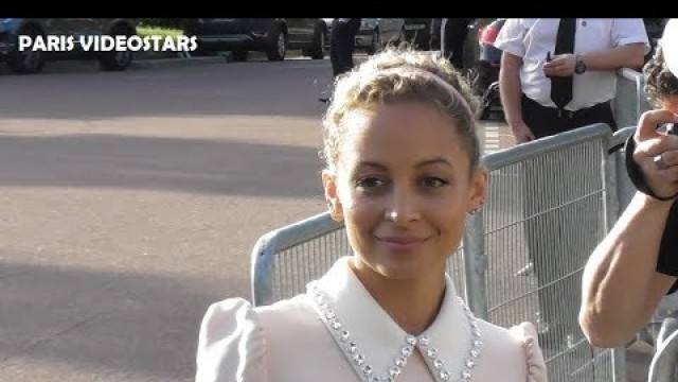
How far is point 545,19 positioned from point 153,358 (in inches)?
94.8

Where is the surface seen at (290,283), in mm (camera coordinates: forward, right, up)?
(2814, -100, -193)

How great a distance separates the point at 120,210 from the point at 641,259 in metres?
7.69

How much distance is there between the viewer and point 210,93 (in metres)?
21.5

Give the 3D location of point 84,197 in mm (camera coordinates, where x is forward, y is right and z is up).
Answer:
(10711, -2020, -55)

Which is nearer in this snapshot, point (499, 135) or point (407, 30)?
point (499, 135)

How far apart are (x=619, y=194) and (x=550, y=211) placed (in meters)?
0.88

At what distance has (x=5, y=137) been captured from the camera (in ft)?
48.4

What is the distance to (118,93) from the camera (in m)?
21.3

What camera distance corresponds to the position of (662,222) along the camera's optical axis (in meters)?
2.78

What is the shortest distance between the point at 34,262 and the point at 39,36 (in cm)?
1875

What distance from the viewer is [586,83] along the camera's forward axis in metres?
6.14

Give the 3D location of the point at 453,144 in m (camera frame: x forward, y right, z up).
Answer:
(2.19, 0.19, 0.07)

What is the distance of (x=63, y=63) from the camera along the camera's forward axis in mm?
28500

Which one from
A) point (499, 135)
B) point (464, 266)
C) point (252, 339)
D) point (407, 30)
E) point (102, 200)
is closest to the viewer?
point (252, 339)

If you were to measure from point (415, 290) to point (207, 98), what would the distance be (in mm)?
18537

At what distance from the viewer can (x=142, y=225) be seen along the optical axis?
958 centimetres

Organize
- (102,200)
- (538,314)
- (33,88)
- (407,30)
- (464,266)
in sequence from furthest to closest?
(407,30), (33,88), (102,200), (538,314), (464,266)

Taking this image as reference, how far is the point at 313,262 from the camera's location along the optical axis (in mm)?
2922

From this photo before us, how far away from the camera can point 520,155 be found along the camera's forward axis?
13.9 feet

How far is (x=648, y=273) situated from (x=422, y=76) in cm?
86

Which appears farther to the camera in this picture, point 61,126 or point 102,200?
point 61,126

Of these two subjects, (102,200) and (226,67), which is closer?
(102,200)
